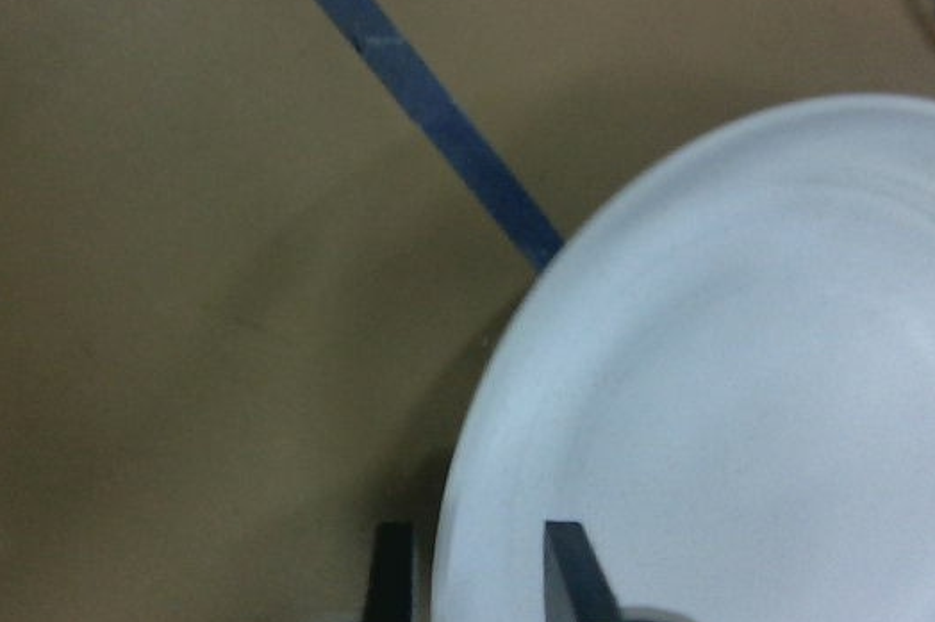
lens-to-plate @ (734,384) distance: 20.2 cm
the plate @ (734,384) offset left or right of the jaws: 6.5 cm to the right
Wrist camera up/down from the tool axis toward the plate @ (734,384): up
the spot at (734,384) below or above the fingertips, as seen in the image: above
